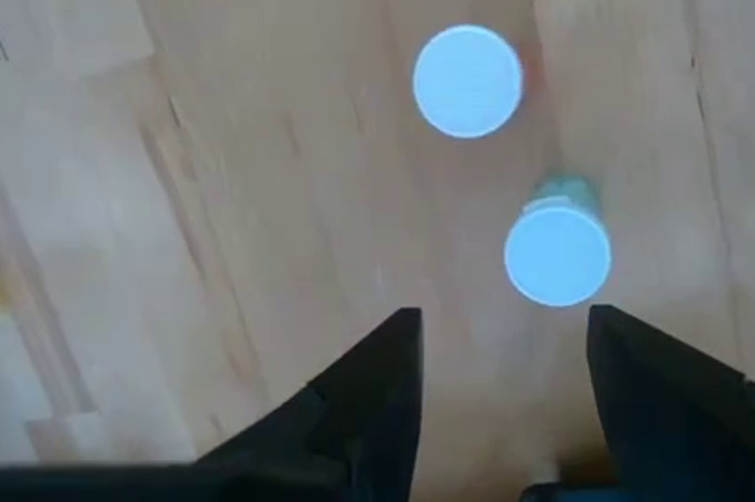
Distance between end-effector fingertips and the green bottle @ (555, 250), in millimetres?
40 mm
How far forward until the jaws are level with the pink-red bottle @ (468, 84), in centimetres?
4.7 cm
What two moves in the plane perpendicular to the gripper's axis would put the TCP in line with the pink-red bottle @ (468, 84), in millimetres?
8 mm to the left, 40 mm up
